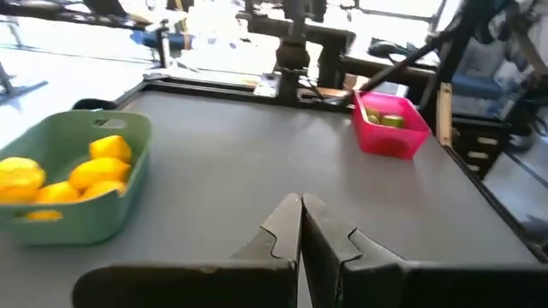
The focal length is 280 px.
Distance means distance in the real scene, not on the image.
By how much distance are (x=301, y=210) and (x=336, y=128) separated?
1.878ft

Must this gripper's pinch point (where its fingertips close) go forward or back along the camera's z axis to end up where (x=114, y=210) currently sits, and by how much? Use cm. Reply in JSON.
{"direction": "forward", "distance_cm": 20.3}

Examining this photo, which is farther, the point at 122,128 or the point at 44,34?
the point at 44,34

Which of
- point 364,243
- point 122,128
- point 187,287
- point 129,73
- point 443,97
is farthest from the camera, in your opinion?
point 129,73

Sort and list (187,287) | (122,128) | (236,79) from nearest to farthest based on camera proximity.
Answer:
(187,287) → (122,128) → (236,79)

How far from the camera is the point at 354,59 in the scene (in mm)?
970

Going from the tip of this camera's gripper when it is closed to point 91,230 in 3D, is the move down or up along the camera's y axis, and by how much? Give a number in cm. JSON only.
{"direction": "down", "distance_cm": 6.3}

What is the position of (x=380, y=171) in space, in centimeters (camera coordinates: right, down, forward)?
(19.3, 2.7, 51.3)

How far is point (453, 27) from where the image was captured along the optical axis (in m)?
0.589

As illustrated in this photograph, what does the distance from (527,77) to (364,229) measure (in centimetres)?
61.6

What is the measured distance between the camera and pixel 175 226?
1.172 ft

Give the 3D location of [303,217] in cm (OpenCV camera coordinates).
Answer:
(0.8, 1.8, 8.2)

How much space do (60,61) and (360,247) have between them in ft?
13.468

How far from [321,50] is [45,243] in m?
0.927

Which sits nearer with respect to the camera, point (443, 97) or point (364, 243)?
point (364, 243)

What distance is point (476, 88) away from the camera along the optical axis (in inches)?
92.80

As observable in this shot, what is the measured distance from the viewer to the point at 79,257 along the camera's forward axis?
307 millimetres

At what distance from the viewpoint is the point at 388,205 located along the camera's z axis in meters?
0.436

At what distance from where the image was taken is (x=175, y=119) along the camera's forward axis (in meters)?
0.590

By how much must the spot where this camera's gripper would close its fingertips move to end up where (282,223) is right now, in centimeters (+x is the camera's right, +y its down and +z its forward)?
(-0.9, -0.1, -3.4)

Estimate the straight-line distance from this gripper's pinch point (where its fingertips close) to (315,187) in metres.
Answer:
0.349

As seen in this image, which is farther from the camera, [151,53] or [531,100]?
[151,53]

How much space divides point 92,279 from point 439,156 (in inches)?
25.91

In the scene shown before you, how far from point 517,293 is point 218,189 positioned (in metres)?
0.410

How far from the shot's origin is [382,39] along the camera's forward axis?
1095 mm

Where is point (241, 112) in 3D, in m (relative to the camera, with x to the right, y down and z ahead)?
(-0.084, -0.104, 0.652)

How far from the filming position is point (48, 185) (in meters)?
0.382
